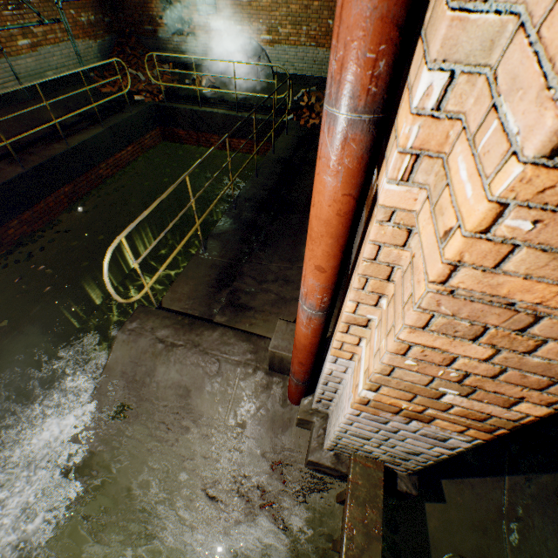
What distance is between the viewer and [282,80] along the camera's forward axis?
9.55 metres

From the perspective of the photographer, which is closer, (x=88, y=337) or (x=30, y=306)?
(x=30, y=306)

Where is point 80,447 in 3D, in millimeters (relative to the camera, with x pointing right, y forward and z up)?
(-1881, 2646, -1600)

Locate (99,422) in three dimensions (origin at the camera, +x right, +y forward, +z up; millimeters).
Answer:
(-1782, 2775, -1427)

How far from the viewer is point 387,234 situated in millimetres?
1037

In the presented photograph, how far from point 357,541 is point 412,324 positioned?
5.89 ft

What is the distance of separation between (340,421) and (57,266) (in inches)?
327

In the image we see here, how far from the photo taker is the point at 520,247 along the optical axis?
1.92 ft

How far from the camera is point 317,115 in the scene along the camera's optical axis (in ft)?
28.3

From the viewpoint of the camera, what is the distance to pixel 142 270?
33.5ft

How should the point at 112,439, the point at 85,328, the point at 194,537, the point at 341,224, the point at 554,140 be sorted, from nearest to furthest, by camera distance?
the point at 554,140 < the point at 341,224 < the point at 194,537 < the point at 112,439 < the point at 85,328

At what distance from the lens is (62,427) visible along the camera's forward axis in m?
7.03

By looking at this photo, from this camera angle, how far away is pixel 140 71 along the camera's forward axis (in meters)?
9.88

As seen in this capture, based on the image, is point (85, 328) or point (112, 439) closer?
point (112, 439)

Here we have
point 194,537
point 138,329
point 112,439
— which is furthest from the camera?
point 138,329

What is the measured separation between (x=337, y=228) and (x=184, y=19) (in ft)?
39.5

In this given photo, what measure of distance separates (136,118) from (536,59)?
1049 cm

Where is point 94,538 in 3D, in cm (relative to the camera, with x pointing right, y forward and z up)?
(-164, 247, -230)

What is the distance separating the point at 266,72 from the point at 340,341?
10.7 m

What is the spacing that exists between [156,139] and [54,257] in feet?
17.3

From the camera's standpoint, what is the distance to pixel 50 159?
252 inches

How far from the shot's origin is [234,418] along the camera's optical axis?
9.00ft

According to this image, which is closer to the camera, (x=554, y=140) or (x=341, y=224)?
(x=554, y=140)
